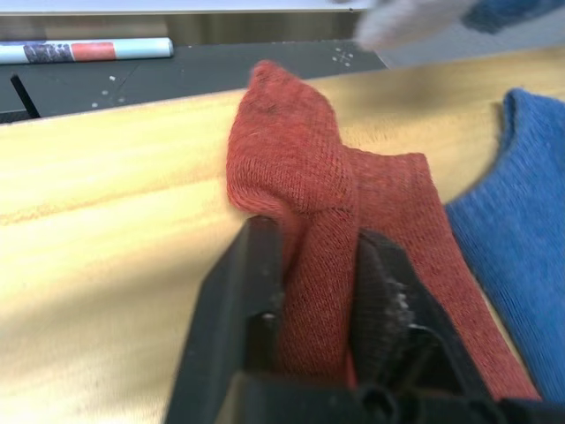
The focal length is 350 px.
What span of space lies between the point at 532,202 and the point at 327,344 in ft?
0.332

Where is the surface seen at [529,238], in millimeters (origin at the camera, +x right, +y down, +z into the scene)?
(86, 8, 120)

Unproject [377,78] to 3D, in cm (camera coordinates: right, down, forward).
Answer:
(4.3, -6.2, 15.8)

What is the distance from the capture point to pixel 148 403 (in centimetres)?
8.3

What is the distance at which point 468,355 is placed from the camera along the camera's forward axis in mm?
65

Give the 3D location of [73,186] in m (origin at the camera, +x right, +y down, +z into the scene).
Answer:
(-0.064, -0.008, 0.106)

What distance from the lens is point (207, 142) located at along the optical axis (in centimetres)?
12.3

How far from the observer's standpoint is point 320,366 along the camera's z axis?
0.080 metres

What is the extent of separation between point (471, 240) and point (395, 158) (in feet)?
0.127

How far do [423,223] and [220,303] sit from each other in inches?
2.98

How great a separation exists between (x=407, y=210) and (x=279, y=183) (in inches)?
1.83

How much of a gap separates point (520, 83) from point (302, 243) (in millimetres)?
173

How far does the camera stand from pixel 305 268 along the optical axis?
88 millimetres

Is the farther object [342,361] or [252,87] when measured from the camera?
[252,87]

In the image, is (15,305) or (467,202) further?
(467,202)

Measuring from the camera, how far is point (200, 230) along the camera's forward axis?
10.5 cm

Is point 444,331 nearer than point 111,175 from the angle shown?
Yes

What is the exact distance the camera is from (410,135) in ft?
0.471

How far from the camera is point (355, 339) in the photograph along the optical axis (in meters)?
0.082

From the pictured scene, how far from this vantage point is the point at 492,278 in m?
0.114

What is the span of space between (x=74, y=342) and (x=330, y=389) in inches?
2.75
